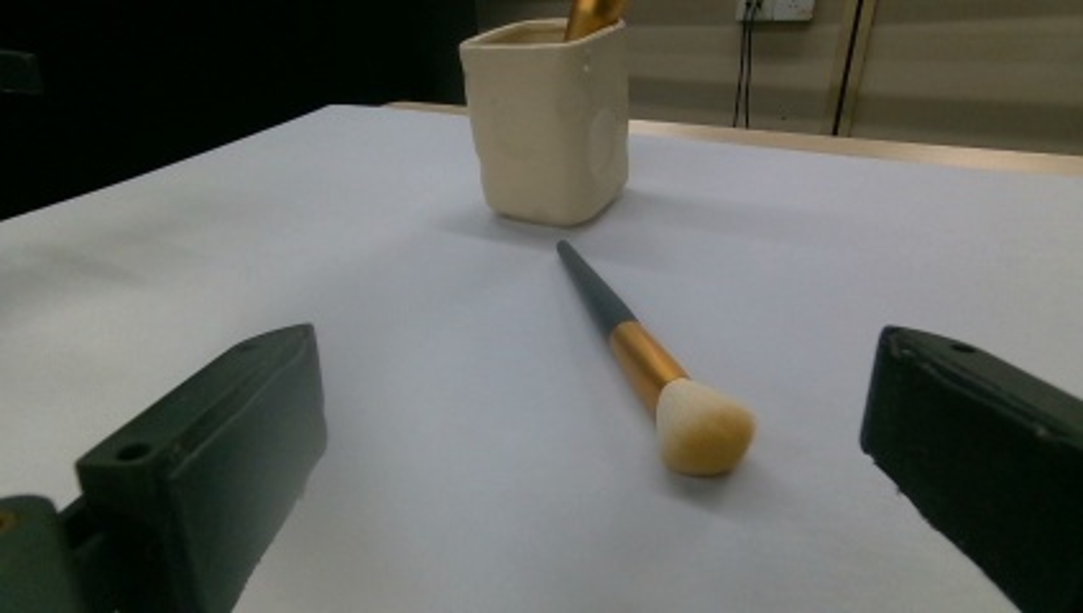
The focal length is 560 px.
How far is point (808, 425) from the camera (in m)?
0.203
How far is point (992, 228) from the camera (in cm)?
29.9
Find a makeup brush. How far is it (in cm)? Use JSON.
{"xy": [706, 425], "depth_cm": 17.6}
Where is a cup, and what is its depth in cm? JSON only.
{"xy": [547, 83], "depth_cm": 29.5}
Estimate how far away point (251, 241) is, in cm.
38.8
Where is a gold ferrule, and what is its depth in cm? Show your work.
Position in the image: (652, 369)
Edge pixels: (629, 375), (664, 349)
Apparent size = √((664 - 629)² + (375 - 349)²) = 44 px
Physical size ≈ 1.7 cm
Distance from the camera = focal length · physical size / apparent size = 560 · 1.7 / 44 = 21.6 cm
